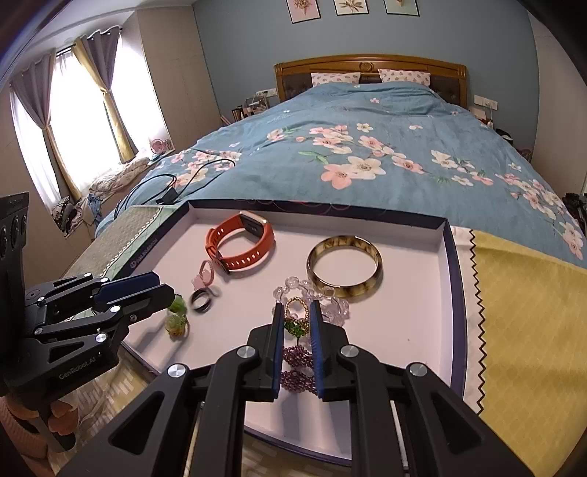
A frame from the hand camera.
For this image, determine the depth of the watch near x=240, y=244. (in meters) Answer: 0.23
Tell me which of point x=190, y=267 and point x=257, y=321 is more distant from the lens. Answer: point x=190, y=267
If you measured from the camera, how much farther would point x=200, y=261 be than point x=398, y=213? (in meters) Answer: 0.04
How much farther into the scene does point x=251, y=200 lie than point x=444, y=233? (in meters) Answer: 0.07
depth of point x=170, y=259
(in meters) Answer: 0.23
